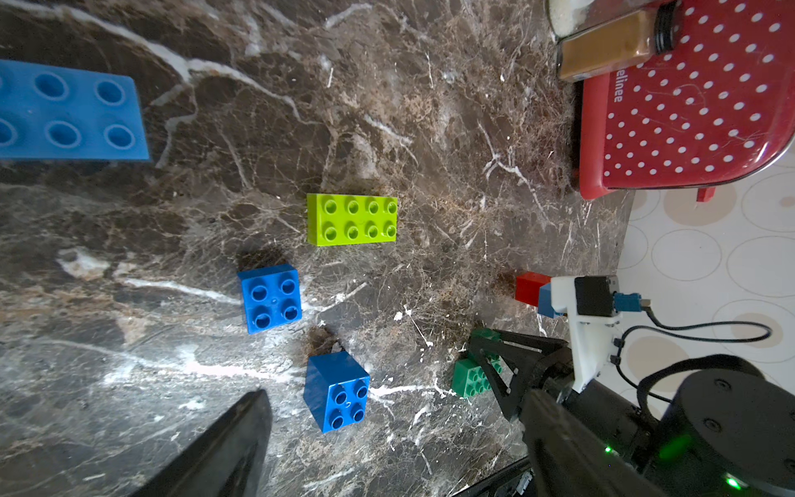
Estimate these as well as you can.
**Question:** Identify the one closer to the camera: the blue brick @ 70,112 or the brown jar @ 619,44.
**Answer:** The blue brick

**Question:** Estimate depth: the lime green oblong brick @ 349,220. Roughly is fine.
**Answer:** 19 cm

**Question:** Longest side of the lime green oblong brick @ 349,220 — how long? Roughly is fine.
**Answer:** 7 cm

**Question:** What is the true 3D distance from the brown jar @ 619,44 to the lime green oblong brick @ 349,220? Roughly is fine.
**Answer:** 35 cm

